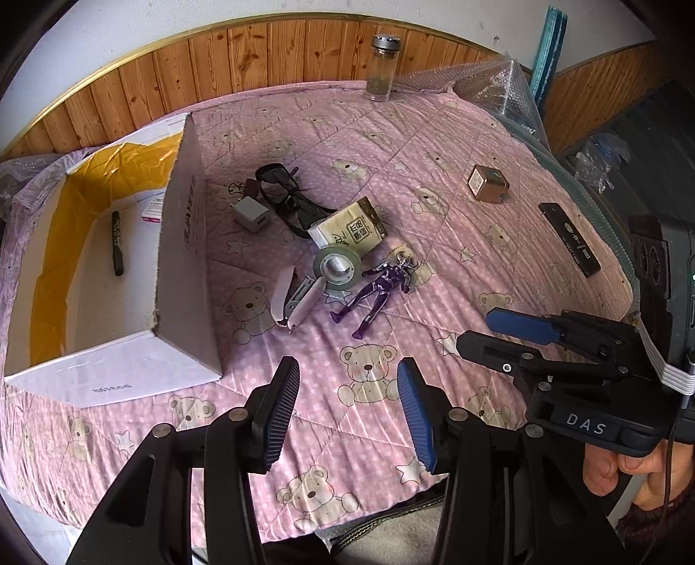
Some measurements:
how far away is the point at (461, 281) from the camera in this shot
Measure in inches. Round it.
About 12 inches
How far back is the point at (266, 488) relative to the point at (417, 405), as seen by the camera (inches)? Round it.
About 4 inches
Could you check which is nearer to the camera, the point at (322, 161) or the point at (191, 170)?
The point at (191, 170)
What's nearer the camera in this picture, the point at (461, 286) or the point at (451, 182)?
The point at (461, 286)
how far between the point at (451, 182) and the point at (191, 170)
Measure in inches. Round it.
About 15 inches
